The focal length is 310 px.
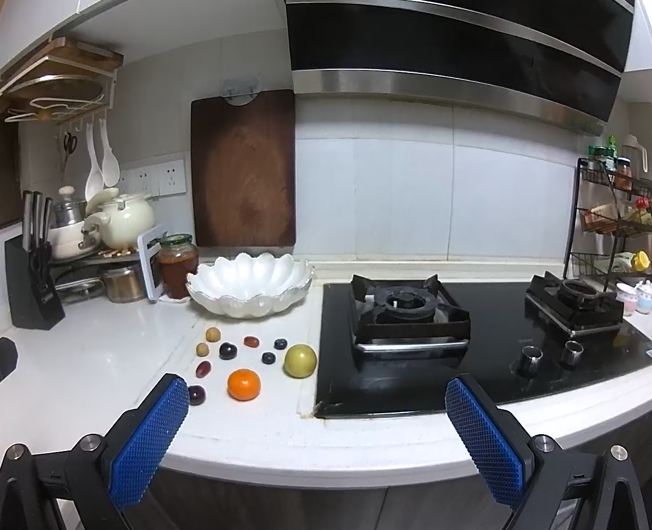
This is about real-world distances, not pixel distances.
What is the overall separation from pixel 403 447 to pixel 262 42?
34.55 inches

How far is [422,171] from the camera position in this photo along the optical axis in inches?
29.31

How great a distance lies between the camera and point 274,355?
1.552 feet

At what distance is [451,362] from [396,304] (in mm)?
159

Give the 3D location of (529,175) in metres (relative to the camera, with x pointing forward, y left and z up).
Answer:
(0.731, -0.577, 0.262)

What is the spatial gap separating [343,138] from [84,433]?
0.783 meters

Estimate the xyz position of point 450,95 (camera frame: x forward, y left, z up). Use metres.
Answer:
(0.593, -0.281, 0.384)

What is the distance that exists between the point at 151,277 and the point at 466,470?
715 millimetres

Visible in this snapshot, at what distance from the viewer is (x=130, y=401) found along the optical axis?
0.357 metres

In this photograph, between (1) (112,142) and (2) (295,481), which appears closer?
(2) (295,481)

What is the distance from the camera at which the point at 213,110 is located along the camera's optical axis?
2.222ft

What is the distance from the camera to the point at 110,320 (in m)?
0.587

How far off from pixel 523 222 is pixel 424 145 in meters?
0.370

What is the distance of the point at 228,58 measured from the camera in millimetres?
654

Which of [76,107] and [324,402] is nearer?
[324,402]

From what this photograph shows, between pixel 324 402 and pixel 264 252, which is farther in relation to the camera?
pixel 264 252

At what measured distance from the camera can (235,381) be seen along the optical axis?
0.383 metres

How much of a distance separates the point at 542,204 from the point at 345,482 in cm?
88.3

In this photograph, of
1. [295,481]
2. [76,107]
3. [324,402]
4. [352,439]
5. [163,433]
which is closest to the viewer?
[163,433]

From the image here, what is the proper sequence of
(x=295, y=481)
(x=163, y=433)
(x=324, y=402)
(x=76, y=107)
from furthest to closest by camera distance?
1. (x=76, y=107)
2. (x=324, y=402)
3. (x=295, y=481)
4. (x=163, y=433)

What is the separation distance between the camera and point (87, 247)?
645 mm

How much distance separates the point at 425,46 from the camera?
1.710 feet

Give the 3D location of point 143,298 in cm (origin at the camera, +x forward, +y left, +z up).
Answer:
(70.1, 46.3, -8.2)
